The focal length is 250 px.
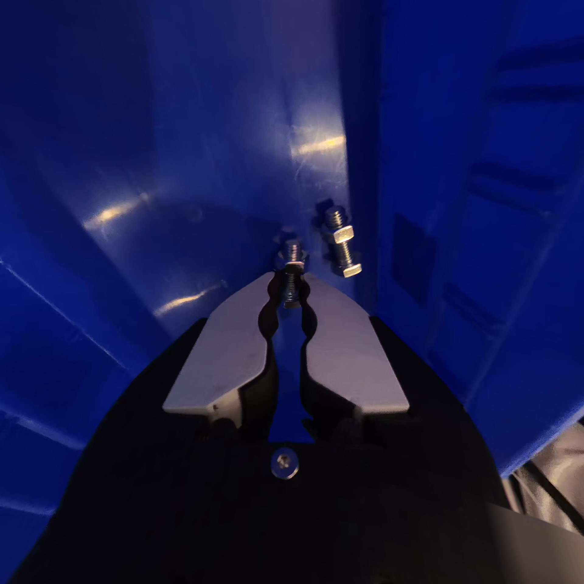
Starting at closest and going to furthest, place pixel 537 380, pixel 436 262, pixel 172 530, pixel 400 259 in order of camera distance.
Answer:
pixel 172 530, pixel 537 380, pixel 436 262, pixel 400 259

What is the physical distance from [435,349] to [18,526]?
0.20m

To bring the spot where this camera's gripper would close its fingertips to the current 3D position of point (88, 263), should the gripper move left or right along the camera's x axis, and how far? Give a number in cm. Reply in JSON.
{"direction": "left", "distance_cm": 10.1}

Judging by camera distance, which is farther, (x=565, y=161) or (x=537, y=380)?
(x=537, y=380)

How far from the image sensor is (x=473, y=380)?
0.11 meters

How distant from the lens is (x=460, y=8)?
0.06 metres

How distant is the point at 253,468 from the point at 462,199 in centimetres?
9.8

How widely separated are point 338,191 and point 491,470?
11.5 centimetres

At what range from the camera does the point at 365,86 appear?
99mm

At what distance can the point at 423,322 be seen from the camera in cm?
12.9

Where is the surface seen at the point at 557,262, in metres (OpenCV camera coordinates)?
(0.067, -0.007, 0.062)

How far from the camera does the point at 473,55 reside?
64mm

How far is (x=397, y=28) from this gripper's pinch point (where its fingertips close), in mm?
107

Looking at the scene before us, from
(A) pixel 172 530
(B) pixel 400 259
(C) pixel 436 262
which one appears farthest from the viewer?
(B) pixel 400 259

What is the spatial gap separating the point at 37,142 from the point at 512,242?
16.5cm

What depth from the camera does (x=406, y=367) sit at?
7.5 cm

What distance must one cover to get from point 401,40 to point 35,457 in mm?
222

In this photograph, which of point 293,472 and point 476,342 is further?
point 476,342

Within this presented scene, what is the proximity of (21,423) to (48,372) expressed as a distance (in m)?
0.02

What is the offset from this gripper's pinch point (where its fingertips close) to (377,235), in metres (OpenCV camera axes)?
(0.049, -0.024, -0.002)

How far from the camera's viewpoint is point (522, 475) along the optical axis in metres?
0.37

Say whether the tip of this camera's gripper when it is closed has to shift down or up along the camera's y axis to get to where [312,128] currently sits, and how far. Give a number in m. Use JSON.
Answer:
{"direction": "up", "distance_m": 0.061}

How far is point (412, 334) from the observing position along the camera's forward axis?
144 millimetres

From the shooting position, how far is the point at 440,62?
0.238ft

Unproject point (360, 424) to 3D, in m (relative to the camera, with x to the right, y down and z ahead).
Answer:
(0.018, 0.034, 0.062)

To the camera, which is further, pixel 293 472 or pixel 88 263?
pixel 88 263

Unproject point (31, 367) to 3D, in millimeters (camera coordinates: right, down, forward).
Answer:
(-124, 36, 117)
